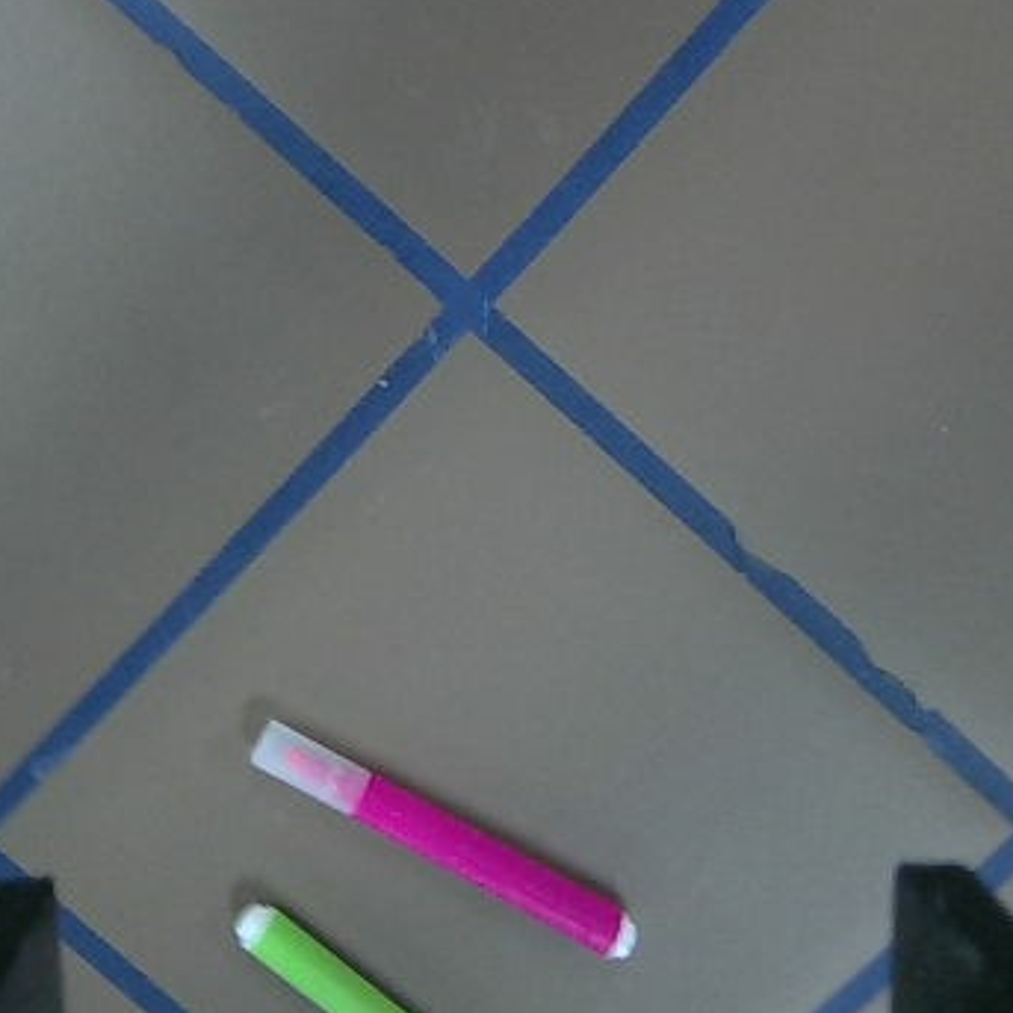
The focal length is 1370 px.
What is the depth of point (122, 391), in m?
0.42
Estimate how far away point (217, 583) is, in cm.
43.1
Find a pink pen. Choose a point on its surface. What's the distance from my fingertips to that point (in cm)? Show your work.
Where the fingertips would meet: at (467, 902), depth ≈ 16.0 cm
Pink pen: at (533, 887), depth ≈ 42.5 cm
Forward = object depth - fingertip depth = 42.5 - 16.0 = 26.5 cm
Right of the fingertips ≈ 4.0 cm
Down from the fingertips ≈ 9.1 cm
Distance = √(forward² + right² + down²) = √(26.5² + 4.0² + 9.1²) = 28.3 cm
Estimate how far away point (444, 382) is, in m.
0.41
